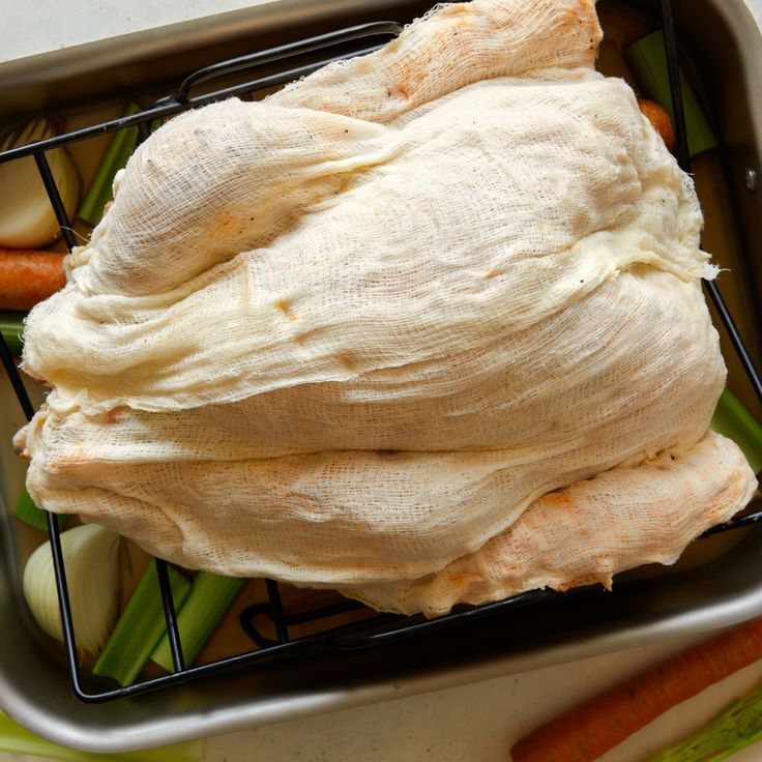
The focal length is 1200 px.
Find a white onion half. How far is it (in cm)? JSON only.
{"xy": [80, 585], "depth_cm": 71.4}
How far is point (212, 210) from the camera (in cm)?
56.9
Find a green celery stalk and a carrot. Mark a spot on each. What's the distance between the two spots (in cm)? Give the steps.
Green celery stalk: pixel (139, 626), depth ≈ 72.7 cm
Carrot: pixel (658, 120), depth ≈ 70.9 cm
Offset in the image plane ≈ 43.3 cm
Depth offset = 72.7 - 70.9 = 1.8 cm
Distance = sqrt(offset in the image plane^2 + depth offset^2) = sqrt(43.3^2 + 1.8^2) = 43.3 cm
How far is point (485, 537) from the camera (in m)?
0.605
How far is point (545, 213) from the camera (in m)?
0.566
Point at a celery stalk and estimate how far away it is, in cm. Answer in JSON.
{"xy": [662, 92], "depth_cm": 73.0}
